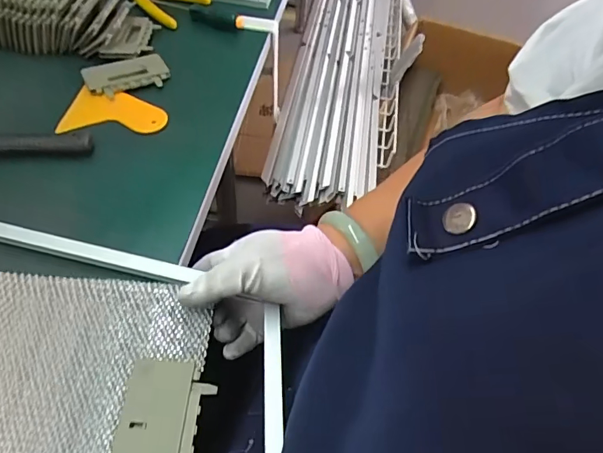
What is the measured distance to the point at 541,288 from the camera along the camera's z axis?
157 mm

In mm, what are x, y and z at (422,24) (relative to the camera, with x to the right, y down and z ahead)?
(261, -435, 996)

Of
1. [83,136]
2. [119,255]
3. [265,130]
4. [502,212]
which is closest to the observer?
[502,212]

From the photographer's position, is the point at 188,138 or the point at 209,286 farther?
the point at 188,138

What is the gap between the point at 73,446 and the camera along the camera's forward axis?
0.29m

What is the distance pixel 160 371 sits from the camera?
312 millimetres

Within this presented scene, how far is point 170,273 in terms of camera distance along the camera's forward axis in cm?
35.5

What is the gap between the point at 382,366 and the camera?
19.8 cm

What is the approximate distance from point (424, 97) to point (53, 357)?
0.92m

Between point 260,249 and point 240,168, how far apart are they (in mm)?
1204

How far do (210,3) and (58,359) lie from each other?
18.70 inches

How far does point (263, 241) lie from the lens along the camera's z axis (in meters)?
0.34

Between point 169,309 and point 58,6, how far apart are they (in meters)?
0.37

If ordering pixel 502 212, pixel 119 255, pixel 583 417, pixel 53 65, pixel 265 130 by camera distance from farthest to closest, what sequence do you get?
pixel 265 130 → pixel 53 65 → pixel 119 255 → pixel 502 212 → pixel 583 417

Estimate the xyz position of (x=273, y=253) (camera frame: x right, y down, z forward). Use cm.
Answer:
(-2.0, 1.9, 32.6)

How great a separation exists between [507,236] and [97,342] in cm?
27.9

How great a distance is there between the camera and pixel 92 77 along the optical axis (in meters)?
0.49

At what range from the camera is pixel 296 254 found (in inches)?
12.86

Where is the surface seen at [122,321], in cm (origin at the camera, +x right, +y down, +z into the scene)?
(-13.0, 6.9, 33.5)

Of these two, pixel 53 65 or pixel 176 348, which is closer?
pixel 176 348

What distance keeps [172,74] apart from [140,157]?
0.358ft

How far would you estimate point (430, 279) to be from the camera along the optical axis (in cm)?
19.0

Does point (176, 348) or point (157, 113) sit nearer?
point (176, 348)
